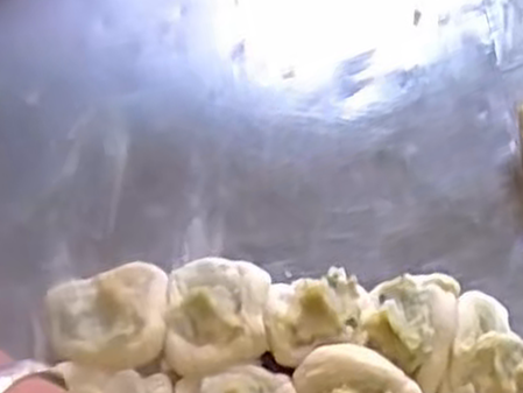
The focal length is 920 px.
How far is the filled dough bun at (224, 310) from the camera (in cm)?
38.4
